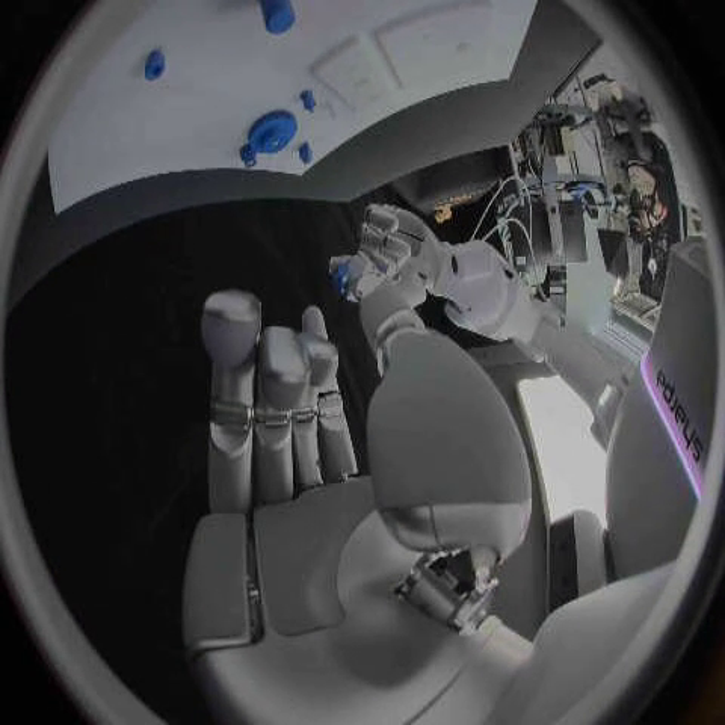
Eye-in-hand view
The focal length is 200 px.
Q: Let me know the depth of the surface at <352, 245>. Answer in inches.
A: ~51.4 in
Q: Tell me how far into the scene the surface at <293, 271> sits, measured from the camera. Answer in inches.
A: ~33.2 in
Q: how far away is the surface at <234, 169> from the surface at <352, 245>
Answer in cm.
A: ~118.1 cm
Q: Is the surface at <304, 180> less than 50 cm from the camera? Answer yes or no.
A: yes
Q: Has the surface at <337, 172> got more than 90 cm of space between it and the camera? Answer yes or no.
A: no
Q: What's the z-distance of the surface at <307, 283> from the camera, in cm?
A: ~91.8 cm
